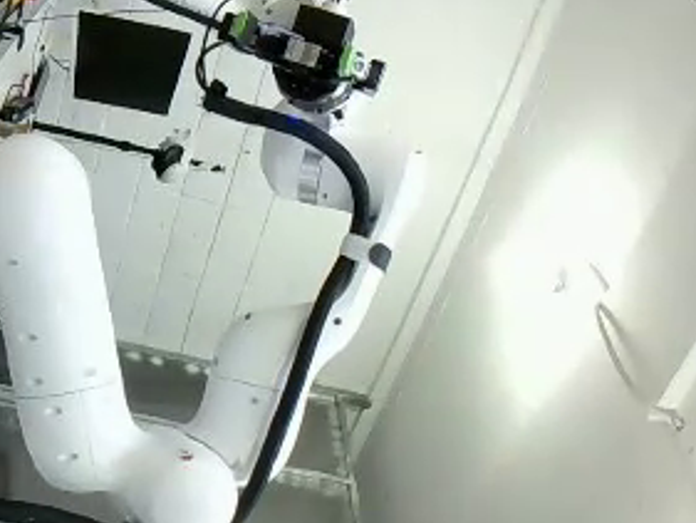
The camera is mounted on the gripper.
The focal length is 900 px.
Comparing point <310, 484> and point <625, 254>, the more distant object is point <310, 484>.
The segment joining point <92, 33> and point <310, 484> has a length of 2.25 meters.
The nearer to the camera, of point <662, 219> and point <528, 219>, is point <662, 219>.
The depth of point <92, 33> is 2.68 meters.
From the viewpoint of this photo, point <585, 105> is 3.14 meters away.
Point <313, 521> lies at roughly 3.79 meters from the camera.
The distance of point <585, 105> from point <528, 219> is about 0.50 meters.
Straight-line distance, point <313, 521> to point <662, 219>: 2.07 meters.
